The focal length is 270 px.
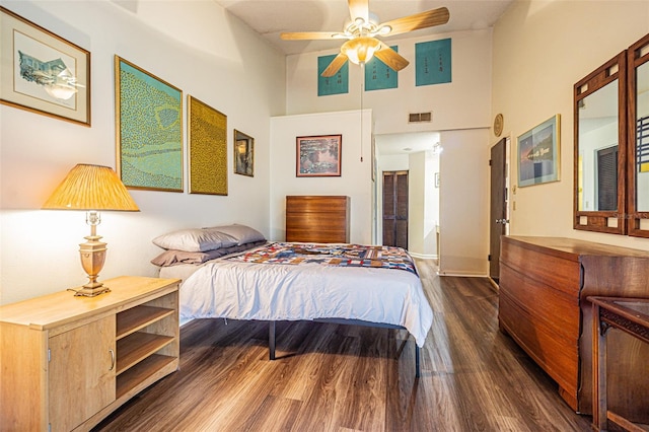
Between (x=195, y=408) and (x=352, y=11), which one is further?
(x=352, y=11)

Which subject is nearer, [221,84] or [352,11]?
[352,11]

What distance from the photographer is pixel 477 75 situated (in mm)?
4289

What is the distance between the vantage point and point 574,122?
2.27 metres

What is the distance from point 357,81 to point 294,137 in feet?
5.00

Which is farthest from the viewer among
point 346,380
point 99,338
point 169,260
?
point 169,260

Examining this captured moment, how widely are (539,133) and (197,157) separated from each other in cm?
355

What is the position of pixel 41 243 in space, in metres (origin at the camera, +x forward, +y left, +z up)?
(1.59, 1.64, -0.16)

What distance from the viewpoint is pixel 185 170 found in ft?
8.84

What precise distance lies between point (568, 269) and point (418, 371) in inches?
42.7

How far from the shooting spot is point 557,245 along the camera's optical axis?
1.81 m

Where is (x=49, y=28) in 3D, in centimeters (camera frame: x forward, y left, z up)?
(161, 161, 110)

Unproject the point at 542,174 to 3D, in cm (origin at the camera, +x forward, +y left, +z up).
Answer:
(279, -222, 42)

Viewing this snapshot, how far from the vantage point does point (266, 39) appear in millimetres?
4262

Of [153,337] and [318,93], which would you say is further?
[318,93]

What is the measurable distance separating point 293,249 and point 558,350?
2162mm

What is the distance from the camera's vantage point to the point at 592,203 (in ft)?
6.66

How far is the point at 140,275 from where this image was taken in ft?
7.25

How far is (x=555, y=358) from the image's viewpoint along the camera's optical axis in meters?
1.63

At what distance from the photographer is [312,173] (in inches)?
171

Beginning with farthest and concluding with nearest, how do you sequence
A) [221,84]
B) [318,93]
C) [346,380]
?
[318,93]
[221,84]
[346,380]

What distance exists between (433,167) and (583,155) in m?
4.08

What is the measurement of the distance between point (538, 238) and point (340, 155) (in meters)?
2.73
